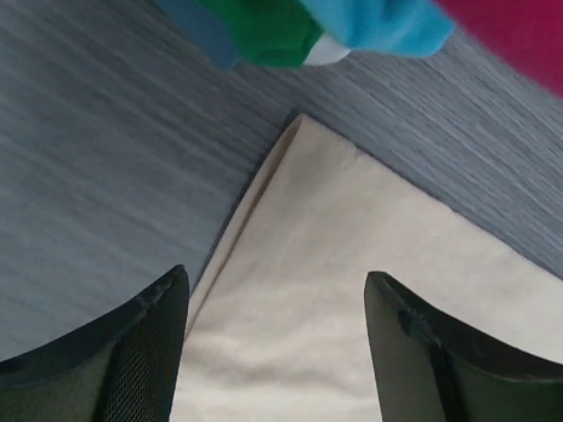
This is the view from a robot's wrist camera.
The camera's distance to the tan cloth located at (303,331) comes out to twenty centimetres.
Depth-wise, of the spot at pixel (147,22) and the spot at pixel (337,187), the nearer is the spot at pixel (147,22).
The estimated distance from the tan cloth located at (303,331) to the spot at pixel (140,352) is eleven centimetres.
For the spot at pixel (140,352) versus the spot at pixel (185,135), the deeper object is the spot at pixel (185,135).
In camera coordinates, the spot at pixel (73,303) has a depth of eighteen centimetres.
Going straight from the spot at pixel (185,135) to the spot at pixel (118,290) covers seven centimetres.
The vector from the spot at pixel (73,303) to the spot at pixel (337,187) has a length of eleven centimetres.
